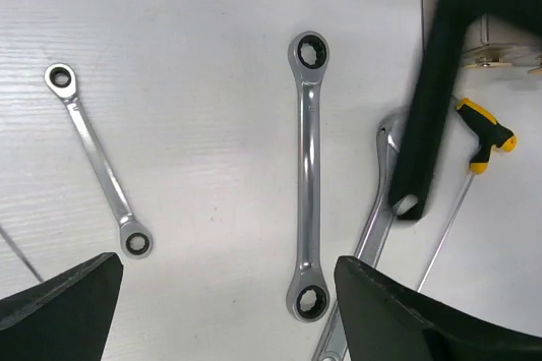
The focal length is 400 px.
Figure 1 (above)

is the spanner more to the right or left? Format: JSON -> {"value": "left"}
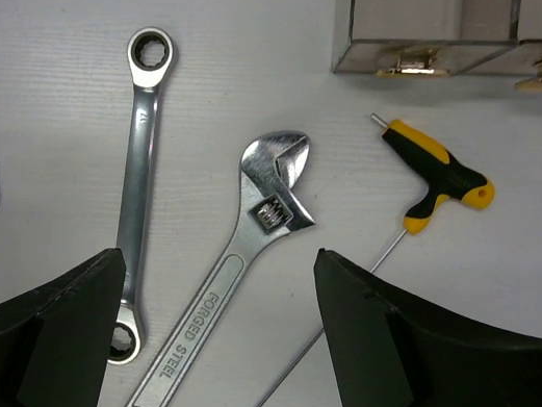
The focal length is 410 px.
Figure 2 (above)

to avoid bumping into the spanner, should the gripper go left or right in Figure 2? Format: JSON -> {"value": "right"}
